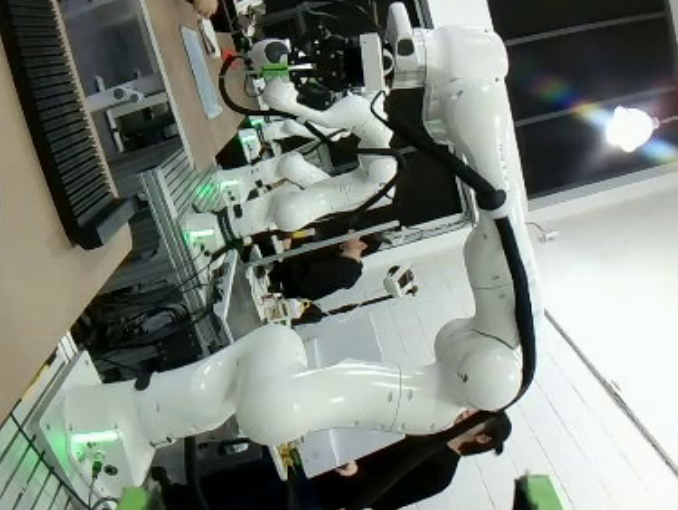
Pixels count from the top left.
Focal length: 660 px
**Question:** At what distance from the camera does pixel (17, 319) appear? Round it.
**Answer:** 0.68 meters

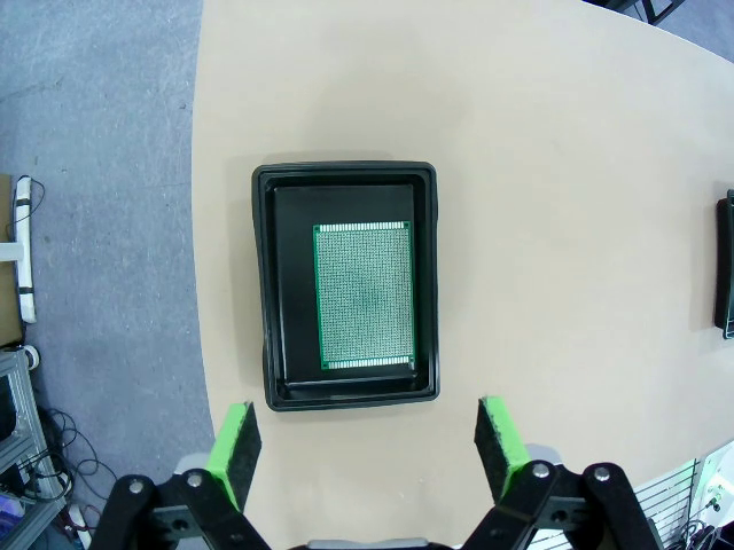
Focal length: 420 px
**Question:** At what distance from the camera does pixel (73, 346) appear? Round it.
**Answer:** 1.11 meters

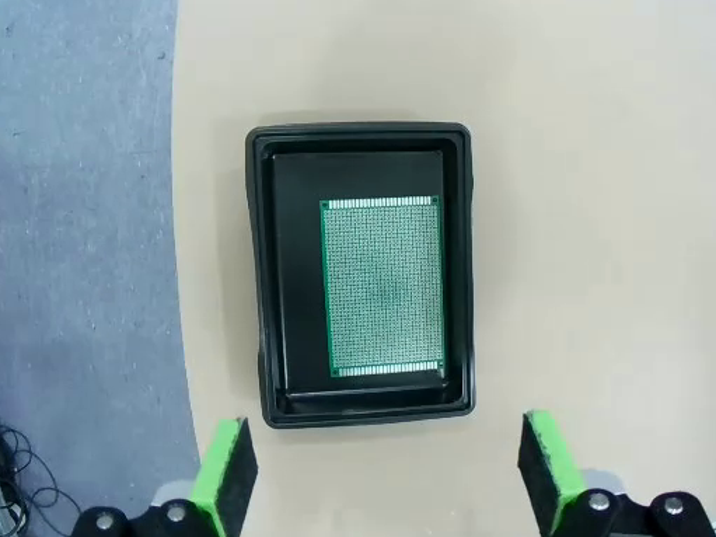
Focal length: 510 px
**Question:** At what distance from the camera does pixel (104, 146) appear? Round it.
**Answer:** 1.14 meters

